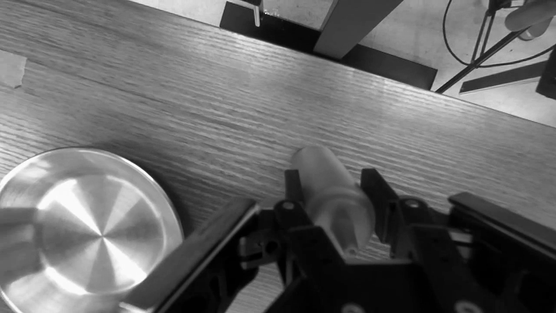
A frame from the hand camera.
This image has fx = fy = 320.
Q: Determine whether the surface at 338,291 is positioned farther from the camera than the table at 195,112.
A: No.
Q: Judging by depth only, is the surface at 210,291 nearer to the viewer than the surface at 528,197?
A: Yes.
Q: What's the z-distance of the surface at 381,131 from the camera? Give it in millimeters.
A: 242
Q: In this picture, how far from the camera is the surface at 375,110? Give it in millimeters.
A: 241
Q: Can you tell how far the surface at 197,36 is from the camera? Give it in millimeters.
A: 237
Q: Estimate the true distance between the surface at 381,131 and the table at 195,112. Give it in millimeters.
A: 141
